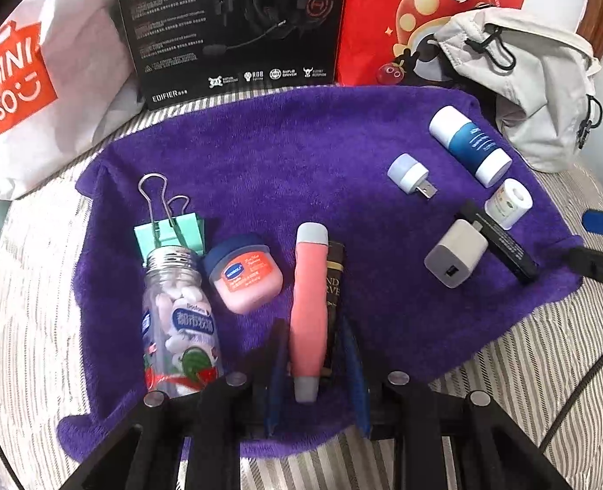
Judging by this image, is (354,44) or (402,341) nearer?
(402,341)

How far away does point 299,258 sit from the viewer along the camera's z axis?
136 millimetres

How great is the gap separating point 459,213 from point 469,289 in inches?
2.17

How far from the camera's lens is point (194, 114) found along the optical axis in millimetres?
179

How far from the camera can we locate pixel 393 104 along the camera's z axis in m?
0.212

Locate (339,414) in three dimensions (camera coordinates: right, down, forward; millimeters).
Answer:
(16, 77, 105)

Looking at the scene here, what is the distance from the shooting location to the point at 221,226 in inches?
6.60

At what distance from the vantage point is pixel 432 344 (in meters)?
0.133

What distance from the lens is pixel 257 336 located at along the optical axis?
135 millimetres

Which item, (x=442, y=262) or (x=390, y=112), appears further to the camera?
(x=390, y=112)

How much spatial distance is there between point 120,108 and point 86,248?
0.606ft

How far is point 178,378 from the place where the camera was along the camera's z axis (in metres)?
0.090

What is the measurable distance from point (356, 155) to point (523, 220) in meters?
0.155

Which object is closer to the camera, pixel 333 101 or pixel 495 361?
pixel 495 361

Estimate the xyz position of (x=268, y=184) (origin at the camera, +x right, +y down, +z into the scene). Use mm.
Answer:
(-23, -41, 184)

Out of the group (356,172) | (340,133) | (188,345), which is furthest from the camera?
(340,133)

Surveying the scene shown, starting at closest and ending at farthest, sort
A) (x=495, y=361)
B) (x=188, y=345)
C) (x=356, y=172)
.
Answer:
(x=188, y=345) → (x=495, y=361) → (x=356, y=172)

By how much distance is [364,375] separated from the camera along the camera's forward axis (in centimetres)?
7.7

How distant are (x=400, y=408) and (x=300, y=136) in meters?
0.199

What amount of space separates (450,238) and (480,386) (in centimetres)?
9.4

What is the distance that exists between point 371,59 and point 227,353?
291mm

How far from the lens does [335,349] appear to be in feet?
0.405

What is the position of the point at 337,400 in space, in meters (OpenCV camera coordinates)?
(0.016, 0.072, 0.111)
